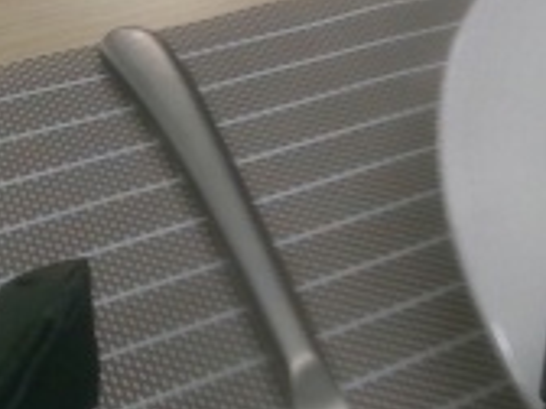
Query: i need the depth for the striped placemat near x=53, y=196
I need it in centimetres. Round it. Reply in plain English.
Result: The striped placemat near x=53, y=196 lies at roughly 17 centimetres from the camera.
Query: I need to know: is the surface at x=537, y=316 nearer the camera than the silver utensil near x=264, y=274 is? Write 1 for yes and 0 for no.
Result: 1
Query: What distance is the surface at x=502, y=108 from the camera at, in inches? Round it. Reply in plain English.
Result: The z-distance from the camera to the surface at x=502, y=108 is 6 inches.
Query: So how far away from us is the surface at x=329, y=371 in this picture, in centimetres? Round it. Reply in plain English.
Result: The range from the camera to the surface at x=329, y=371 is 15 centimetres.
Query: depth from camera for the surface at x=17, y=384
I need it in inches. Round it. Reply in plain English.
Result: The camera sees the surface at x=17, y=384 at a depth of 3 inches.
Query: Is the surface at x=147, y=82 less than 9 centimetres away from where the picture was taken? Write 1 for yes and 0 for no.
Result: 0
